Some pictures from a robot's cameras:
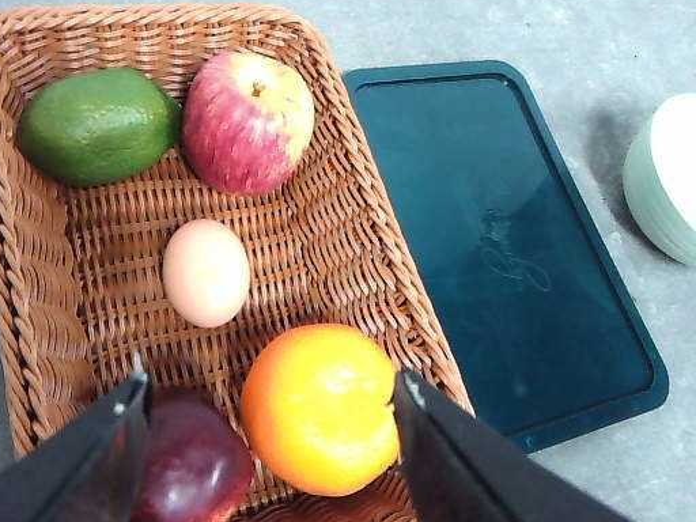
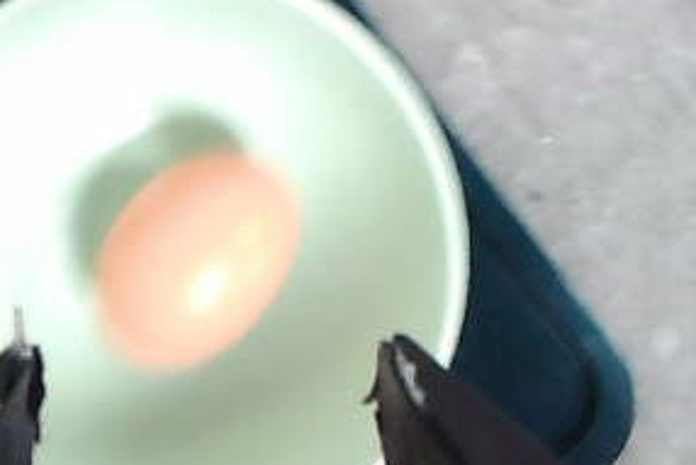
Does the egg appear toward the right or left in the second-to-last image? Left.
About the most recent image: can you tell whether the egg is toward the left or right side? Left.
